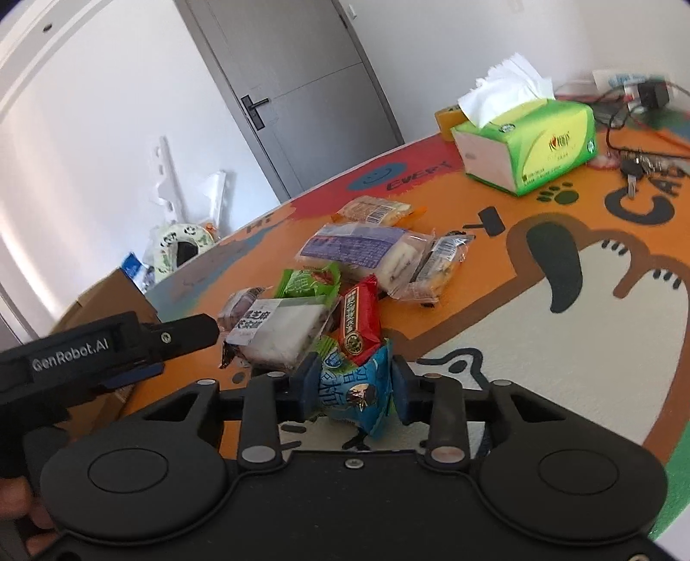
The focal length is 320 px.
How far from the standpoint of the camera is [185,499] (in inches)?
1.57

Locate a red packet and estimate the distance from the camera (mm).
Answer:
[360, 321], 189 mm

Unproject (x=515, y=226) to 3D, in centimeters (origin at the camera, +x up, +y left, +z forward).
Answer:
(4.6, -12.6, 22.8)

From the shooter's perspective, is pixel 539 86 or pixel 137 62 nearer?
pixel 539 86

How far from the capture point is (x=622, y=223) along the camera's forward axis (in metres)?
0.17

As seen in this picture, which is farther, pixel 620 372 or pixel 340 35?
pixel 340 35

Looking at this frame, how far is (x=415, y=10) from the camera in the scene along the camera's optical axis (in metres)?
0.88

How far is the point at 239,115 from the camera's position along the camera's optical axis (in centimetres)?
160.4

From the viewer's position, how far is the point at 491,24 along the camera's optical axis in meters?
0.62

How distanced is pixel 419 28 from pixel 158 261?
5.534 ft

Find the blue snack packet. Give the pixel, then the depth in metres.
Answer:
[358,390], 0.121 metres

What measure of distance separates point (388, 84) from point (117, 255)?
2.04 metres

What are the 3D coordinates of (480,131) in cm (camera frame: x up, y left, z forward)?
(14.0, -11.5, 25.6)

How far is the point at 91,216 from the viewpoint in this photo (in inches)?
62.61

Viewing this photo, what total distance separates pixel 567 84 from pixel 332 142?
148.7 centimetres

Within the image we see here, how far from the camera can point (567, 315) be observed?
0.480 feet

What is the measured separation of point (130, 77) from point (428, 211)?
6.842ft

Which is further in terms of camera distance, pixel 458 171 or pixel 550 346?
pixel 458 171

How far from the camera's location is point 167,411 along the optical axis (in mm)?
73
